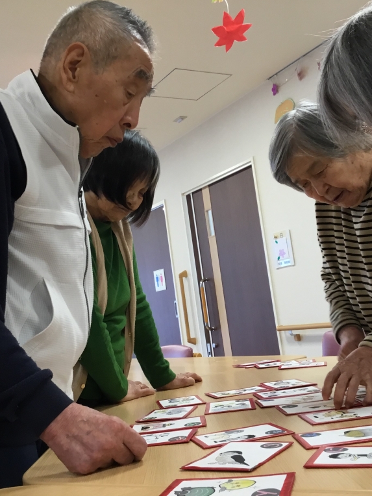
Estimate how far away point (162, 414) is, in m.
1.206
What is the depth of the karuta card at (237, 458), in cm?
78.0
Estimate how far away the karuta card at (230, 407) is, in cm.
119.1
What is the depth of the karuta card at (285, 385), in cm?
138.7
